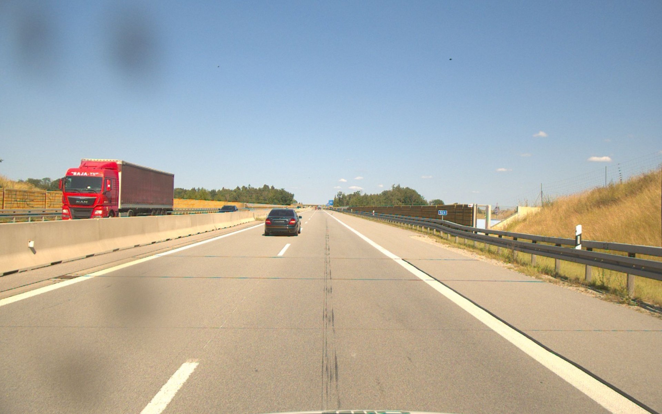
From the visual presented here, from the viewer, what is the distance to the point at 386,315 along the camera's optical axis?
7882 mm

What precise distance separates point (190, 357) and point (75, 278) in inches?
274

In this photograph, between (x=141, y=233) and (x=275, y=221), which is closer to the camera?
(x=141, y=233)

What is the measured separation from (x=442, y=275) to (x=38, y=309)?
8198 millimetres

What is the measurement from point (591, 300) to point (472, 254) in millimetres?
10043

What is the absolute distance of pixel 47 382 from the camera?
4.74 m

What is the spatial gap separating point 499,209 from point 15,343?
31026 mm

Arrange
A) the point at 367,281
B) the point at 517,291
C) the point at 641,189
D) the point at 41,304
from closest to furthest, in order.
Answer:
the point at 41,304 → the point at 517,291 → the point at 367,281 → the point at 641,189

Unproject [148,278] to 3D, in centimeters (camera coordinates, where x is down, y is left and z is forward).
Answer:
(146, 383, 1134)

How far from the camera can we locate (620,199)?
77.5ft

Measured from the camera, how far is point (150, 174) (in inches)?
1658

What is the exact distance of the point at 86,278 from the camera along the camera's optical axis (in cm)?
1150

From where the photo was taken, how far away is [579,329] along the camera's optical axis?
709cm

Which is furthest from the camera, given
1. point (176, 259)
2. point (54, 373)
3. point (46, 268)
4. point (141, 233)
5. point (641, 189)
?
point (641, 189)

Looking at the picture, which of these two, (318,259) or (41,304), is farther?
(318,259)

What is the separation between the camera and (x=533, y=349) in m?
6.11

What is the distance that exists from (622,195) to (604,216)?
10.6 ft

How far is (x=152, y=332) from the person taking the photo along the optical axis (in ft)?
21.8

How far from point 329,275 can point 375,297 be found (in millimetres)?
2851

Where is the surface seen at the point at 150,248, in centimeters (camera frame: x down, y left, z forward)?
(146, 631, 1884)

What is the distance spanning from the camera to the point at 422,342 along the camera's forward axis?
6.33m

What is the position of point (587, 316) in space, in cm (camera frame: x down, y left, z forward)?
(154, -359, 795)

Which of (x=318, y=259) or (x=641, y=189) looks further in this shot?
(x=641, y=189)
